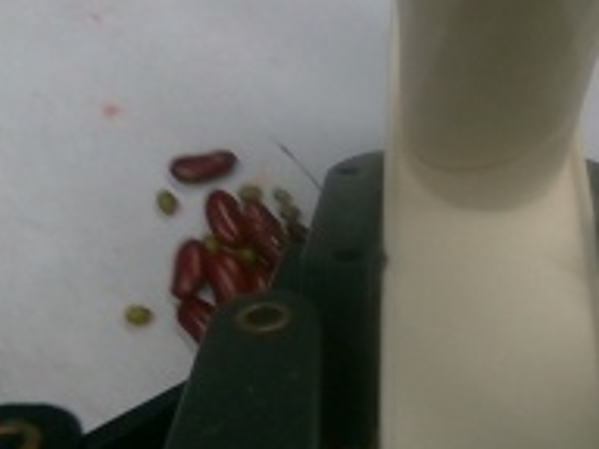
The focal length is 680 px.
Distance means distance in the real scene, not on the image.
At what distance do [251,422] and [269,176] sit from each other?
0.127 meters

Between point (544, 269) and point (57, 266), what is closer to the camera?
point (544, 269)

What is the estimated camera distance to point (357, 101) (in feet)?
0.651

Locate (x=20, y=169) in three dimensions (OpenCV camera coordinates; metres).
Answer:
(-0.067, -0.014, 0.178)

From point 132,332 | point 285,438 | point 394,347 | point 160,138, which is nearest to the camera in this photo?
point 285,438

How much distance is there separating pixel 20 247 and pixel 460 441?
4.95 inches

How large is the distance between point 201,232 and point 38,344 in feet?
0.139

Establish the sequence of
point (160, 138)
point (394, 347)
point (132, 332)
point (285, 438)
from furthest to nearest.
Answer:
1. point (160, 138)
2. point (132, 332)
3. point (394, 347)
4. point (285, 438)

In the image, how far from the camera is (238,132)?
0.621ft

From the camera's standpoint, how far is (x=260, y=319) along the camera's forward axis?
0.250ft

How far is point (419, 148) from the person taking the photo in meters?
0.093

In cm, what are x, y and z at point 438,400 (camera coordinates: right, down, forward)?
(1.6, 2.0, 7.6)

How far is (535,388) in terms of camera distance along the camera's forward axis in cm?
7.5

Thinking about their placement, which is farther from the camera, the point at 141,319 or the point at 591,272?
the point at 141,319

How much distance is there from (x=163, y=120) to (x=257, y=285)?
0.182 ft

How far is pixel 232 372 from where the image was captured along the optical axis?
0.218 ft

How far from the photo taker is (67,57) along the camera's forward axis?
19.6cm

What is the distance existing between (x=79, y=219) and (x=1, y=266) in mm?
19

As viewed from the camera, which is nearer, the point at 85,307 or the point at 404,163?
the point at 404,163

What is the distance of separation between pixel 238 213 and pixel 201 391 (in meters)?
0.112

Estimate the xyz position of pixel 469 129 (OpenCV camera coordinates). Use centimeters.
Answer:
(2.2, -1.2, 8.5)

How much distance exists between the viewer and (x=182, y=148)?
0.608 ft

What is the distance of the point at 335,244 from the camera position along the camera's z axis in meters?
0.085
